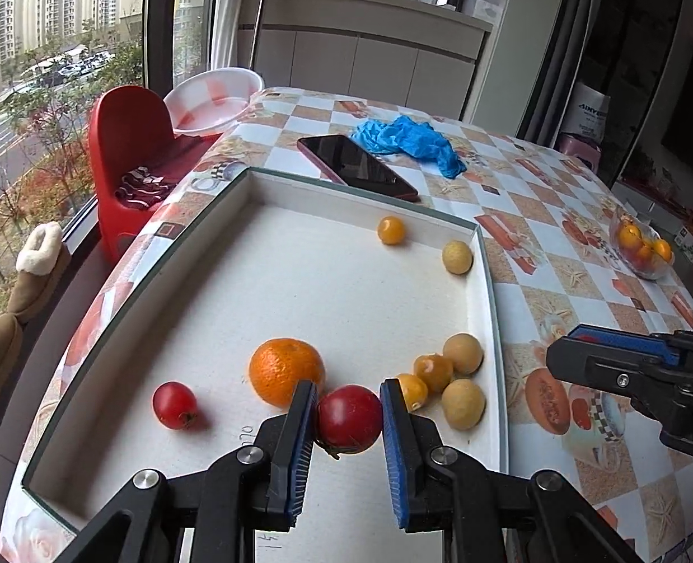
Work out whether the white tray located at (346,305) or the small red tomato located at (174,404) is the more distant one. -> The white tray.
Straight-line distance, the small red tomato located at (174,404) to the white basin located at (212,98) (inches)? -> 54.1 in.
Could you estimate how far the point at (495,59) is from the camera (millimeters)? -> 1241 mm.
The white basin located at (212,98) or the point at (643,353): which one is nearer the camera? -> The point at (643,353).
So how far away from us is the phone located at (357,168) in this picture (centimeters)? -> 37.7 cm.
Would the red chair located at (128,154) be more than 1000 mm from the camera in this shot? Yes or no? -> No.
